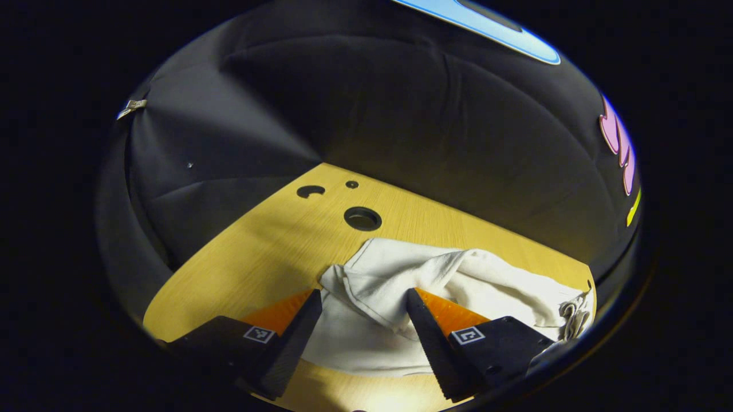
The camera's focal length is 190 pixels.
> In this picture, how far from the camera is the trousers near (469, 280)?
About 0.154 meters
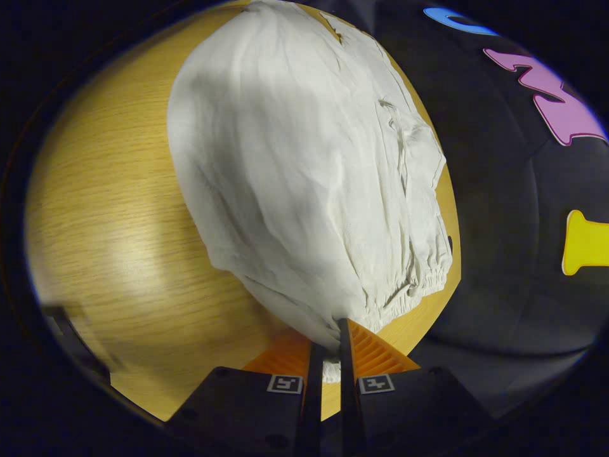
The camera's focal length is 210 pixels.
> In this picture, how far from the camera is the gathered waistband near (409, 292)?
About 0.184 meters
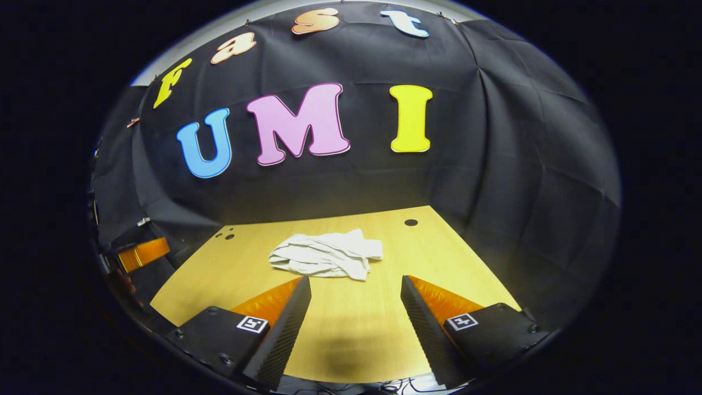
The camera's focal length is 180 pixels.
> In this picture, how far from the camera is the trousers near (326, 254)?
About 0.502 meters
